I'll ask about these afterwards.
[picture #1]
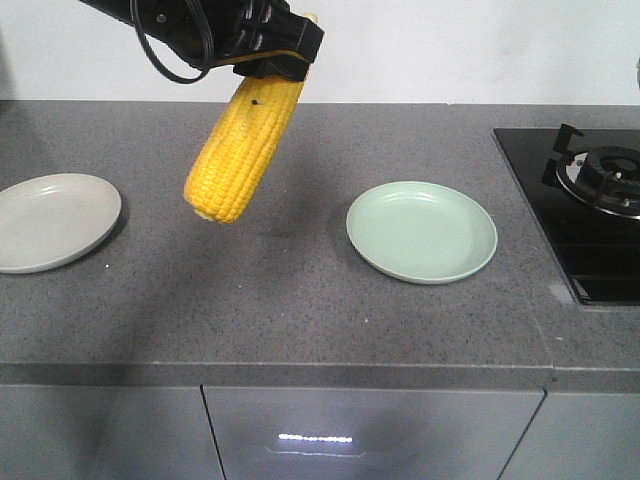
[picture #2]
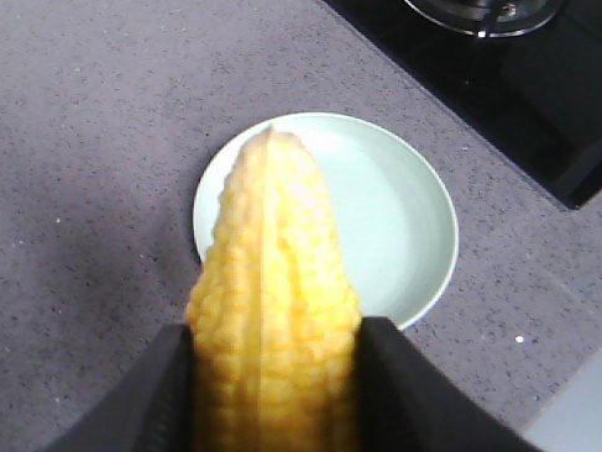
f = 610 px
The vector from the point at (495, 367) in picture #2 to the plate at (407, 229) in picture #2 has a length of 4.6 inches.
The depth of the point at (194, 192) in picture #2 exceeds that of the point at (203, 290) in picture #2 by 14.7 inches.
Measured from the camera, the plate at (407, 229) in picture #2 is 18.8 inches away.
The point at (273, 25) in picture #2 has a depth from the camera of 23.2 inches.
